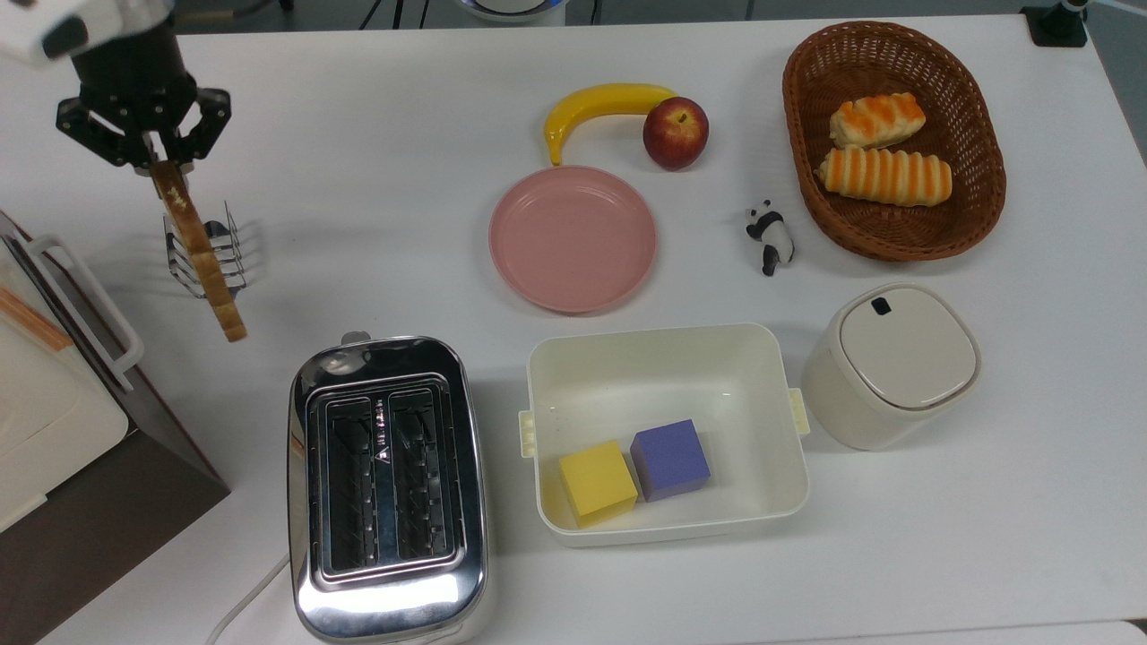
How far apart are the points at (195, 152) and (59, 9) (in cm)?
17.7
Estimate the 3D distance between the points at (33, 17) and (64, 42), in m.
0.021
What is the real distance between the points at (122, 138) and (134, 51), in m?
0.126
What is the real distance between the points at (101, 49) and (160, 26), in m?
0.044
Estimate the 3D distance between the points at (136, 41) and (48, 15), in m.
0.064
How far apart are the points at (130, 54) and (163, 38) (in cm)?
2.7
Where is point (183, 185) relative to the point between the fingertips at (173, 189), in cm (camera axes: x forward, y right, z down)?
-1.4, 1.5, -0.1
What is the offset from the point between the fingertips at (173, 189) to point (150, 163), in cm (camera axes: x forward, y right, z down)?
-4.3, 0.2, -1.5
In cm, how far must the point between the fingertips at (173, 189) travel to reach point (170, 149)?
5.8
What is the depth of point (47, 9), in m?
0.508
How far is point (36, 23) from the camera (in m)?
0.504
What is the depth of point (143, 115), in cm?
63.6
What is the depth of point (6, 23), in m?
0.502
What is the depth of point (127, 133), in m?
0.639
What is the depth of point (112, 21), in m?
0.537
